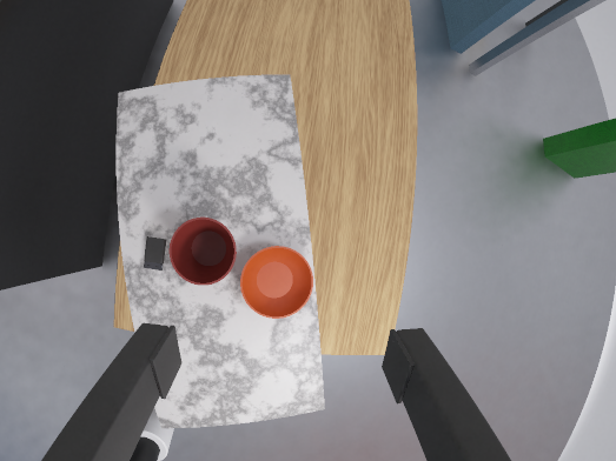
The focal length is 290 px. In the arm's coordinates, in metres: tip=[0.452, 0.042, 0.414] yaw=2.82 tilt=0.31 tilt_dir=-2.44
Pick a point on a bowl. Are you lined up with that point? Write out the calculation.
Bowl: at (277, 282)
Going straight down, the gripper lands at: (244, 260)
Offset right in the image: about 0.056 m
Offset up in the image: about -0.038 m
Image right, in the arm's axes = (cos(yaw), sin(yaw)) = (cos(2.82), sin(2.82)) = (-0.949, 0.316)
Image up, in the arm's axes = (-sin(yaw), cos(yaw)) = (-0.316, -0.949)
Move = offset right * image right + offset up * image up = 0.056 * (-0.949, 0.316) + (-0.038) * (-0.316, -0.949) = (-0.041, 0.054) m
Target = tip + move = (0.452, 0.042) + (-0.041, 0.054) = (0.411, 0.096) m
Length of the move = sqrt((-0.041)^2 + 0.054^2) = 0.068 m
Lined up (within 0.02 m)? 0.068 >= 0.02, so no
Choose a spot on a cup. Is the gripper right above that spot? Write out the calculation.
Cup: at (203, 251)
Going straight down, the gripper lands at: (244, 260)
Offset right in the image: about -0.069 m
Offset up in the image: about 0.015 m
Image right, in the arm's axes = (cos(yaw), sin(yaw)) = (cos(2.82), sin(2.82)) = (-0.949, 0.316)
Image up, in the arm's axes = (-sin(yaw), cos(yaw)) = (-0.316, -0.949)
Move = offset right * image right + offset up * image up = -0.069 * (-0.949, 0.316) + 0.015 * (-0.316, -0.949) = (0.061, -0.036) m
Target = tip + move = (0.452, 0.042) + (0.061, -0.036) = (0.513, 0.006) m
Length of the move = sqrt(0.061^2 + (-0.036)^2) = 0.071 m
Lined up (within 0.02 m)? 0.071 >= 0.02, so no
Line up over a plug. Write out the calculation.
Plug: at (154, 253)
Going straight down, the gripper lands at: (244, 260)
Offset right in the image: about -0.151 m
Offset up in the image: about 0.011 m
Image right, in the arm's axes = (cos(yaw), sin(yaw)) = (cos(2.82), sin(2.82)) = (-0.949, 0.316)
Image up, in the arm's axes = (-sin(yaw), cos(yaw)) = (-0.316, -0.949)
Move = offset right * image right + offset up * image up = -0.151 * (-0.949, 0.316) + 0.011 * (-0.316, -0.949) = (0.140, -0.058) m
Target = tip + move = (0.452, 0.042) + (0.140, -0.058) = (0.592, -0.016) m
Length of the move = sqrt(0.140^2 + (-0.058)^2) = 0.152 m
Lined up already (within 0.02 m)? 0.152 >= 0.02, so no
